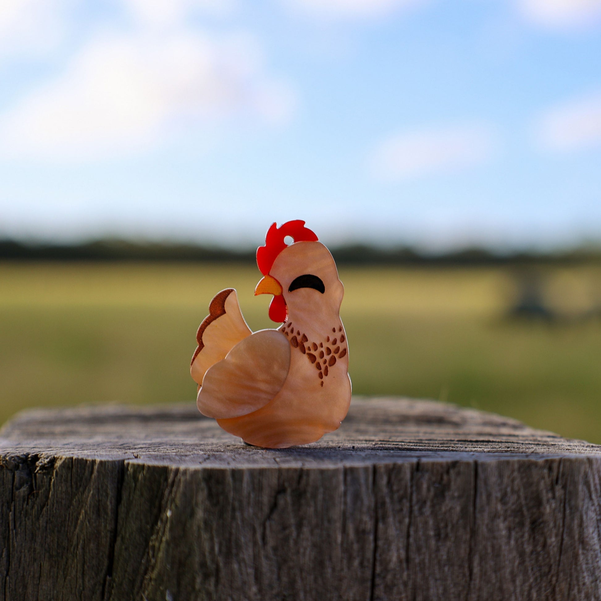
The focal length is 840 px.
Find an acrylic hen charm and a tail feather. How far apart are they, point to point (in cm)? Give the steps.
Acrylic hen charm: pixel (280, 357), depth ≈ 19.9 cm
Tail feather: pixel (217, 334), depth ≈ 21.1 cm
Offset across the image ≈ 1.7 cm
Depth offset = 21.1 - 19.9 = 1.2 cm
Total distance = √(offset across the image² + depth offset²) = √(1.7² + 1.2²) = 2.1 cm
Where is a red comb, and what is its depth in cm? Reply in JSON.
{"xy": [279, 243], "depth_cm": 21.1}
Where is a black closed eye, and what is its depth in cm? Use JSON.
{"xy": [307, 283], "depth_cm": 20.7}
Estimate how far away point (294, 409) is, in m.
0.202
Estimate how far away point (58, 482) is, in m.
0.192
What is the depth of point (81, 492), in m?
0.189
